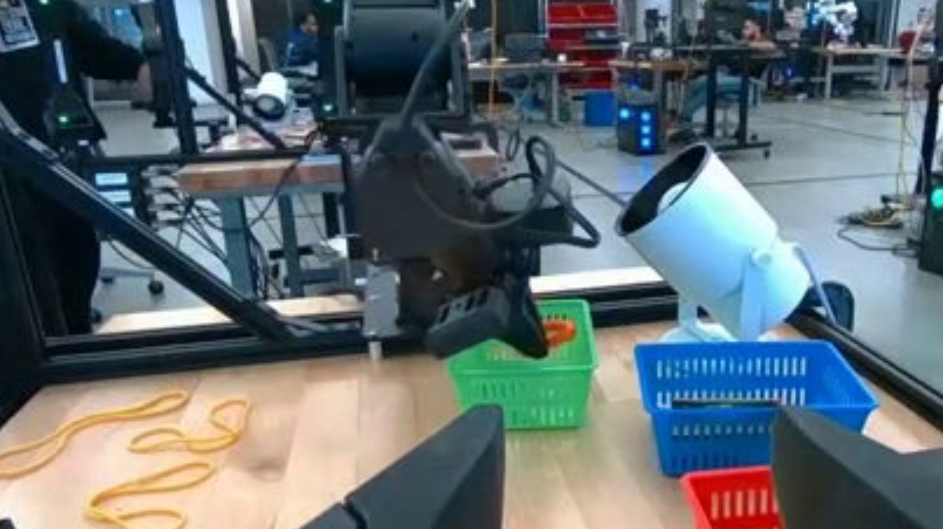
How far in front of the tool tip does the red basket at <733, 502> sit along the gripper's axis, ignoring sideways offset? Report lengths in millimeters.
261 millimeters from the fingertips.

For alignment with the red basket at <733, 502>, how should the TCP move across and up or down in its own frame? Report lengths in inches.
Move 3.0 inches to the right and 7.6 inches down.

